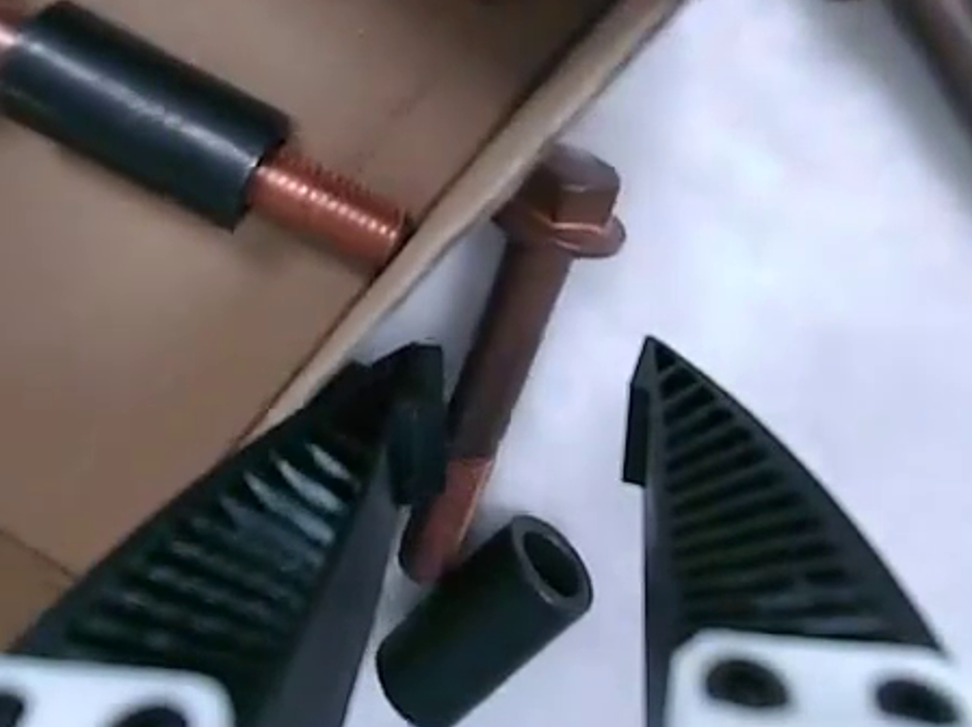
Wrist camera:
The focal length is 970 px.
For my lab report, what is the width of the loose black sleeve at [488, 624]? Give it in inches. 0.8
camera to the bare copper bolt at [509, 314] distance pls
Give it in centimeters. 14.7
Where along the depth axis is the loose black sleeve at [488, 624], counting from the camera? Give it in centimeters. 16.1
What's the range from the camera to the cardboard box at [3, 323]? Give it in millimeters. 167
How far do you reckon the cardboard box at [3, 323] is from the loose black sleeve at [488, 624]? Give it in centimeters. 9.6
